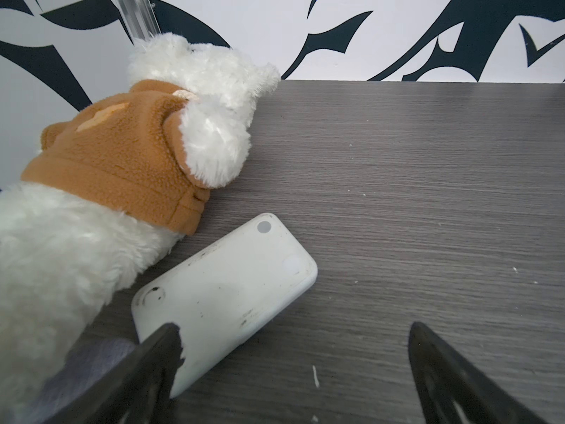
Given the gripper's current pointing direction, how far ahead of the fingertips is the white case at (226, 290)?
The forward distance from the fingertips along the tool axis to the white case at (226, 290) is 47 millimeters.

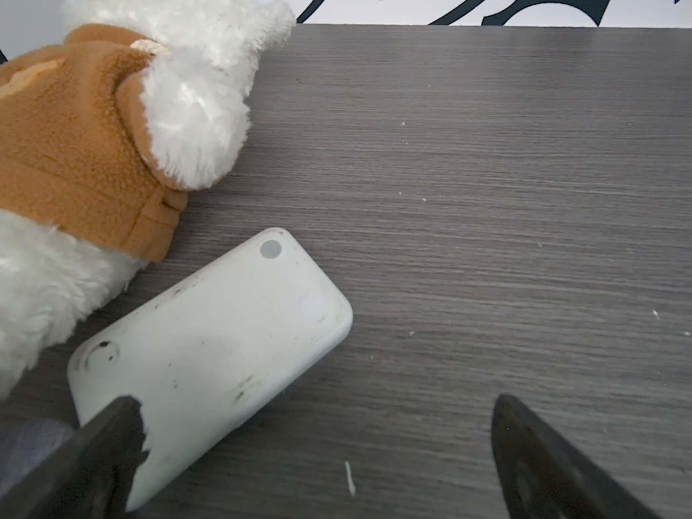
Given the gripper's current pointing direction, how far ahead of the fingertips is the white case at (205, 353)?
The forward distance from the fingertips along the tool axis to the white case at (205, 353) is 45 millimeters.

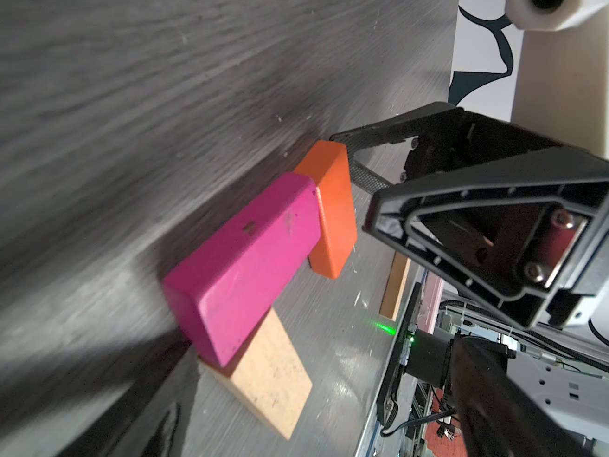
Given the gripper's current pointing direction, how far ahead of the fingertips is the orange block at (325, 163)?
The forward distance from the fingertips along the tool axis to the orange block at (325, 163) is 53 millimeters.

